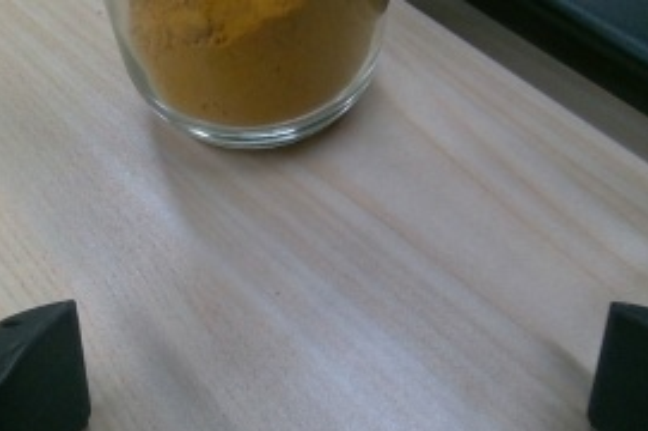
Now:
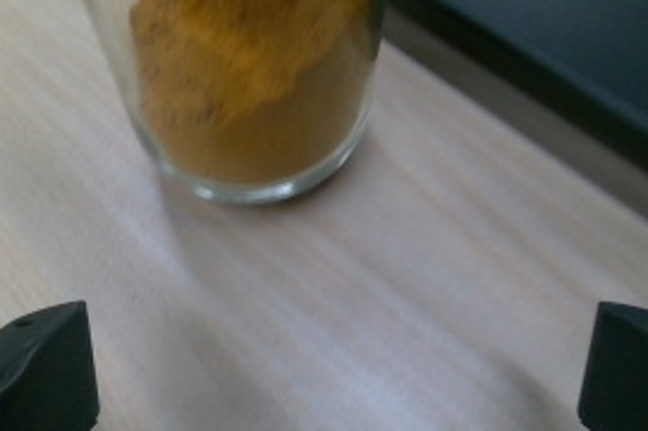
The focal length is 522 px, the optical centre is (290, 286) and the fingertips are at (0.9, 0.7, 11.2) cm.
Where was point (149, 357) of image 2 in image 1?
[137, 308]
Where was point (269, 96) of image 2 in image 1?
[275, 12]
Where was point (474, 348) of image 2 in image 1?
[489, 303]
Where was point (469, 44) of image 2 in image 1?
out of view
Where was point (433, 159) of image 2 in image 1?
[444, 109]
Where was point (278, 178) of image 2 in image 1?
[279, 120]
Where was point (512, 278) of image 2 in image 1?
[529, 232]
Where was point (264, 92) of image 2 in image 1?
[270, 8]
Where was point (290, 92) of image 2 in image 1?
[299, 7]
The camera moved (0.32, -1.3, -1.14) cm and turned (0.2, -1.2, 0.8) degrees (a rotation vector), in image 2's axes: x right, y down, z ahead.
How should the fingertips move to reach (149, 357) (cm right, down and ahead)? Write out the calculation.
Match in image 1: (137, 308)
Lens distortion: small
Without the rotation = (137, 308) rotated by (-0.2, 1.2, -0.8) degrees = (149, 312)
Parallax in y = 312 − 357 = -45 px
Pixels from centre = 312 − 286 = 26 px
Depth = (focal length × move down − pixels from centre × move ahead) ÷ parallax = (522 × (-1.3) − 26 × (-1.14)) ÷ (-45) = (-678.6 − (-29.64)) ÷ (-45) = -648.96 ÷ (-45) = 14.4 cm
Right of the camera = (x − centre x) × depth ÷ focal length = (149 − 290) × 14.4 ÷ 522 = -3.9 cm
Down from the camera = (y − centre y) × depth ÷ focal length = (357 − 286) × 14.4 ÷ 522 = 2.0 cm
Offset = (right, down, depth) − fingertips = (-3.9, 2.0, 14.4) − (0.9, 0.7, 11.2) = (-4.8, 1.3, 3.2) cm
Between the fingers? no
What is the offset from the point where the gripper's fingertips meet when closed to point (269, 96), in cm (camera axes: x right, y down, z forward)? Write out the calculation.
Match in image 1: (275, 12)
Lens distortion: small
Without the rotation = (275, 12) rotated by (-0.2, 1.2, -0.8) degrees = (282, 15)
Parallax in y = 15 − 96 = -81 px
Pixels from centre = 15 − 286 = -271 px
Depth = (focal length × move down − pixels from centre × move ahead) ÷ parallax = (522 × (-1.3) − (-271) × (-1.14)) ÷ (-81) = (-678.6 − 308.94) ÷ (-81) = -987.54 ÷ (-81) = 12.2 cm
Right of the camera = (x − centre x) × depth ÷ focal length = (269 − 290) × 12.2 ÷ 522 = -0.5 cm
Down from the camera = (y − centre y) × depth ÷ focal length = (96 − 286) × 12.2 ÷ 522 = -4.4 cm
Offset = (right, down, depth) − fingertips = (-0.5, -4.4, 12.2) − (0.9, 0.7, 11.2) = (-1.4, -5.1, 1.0) cm
Between the fingers? no
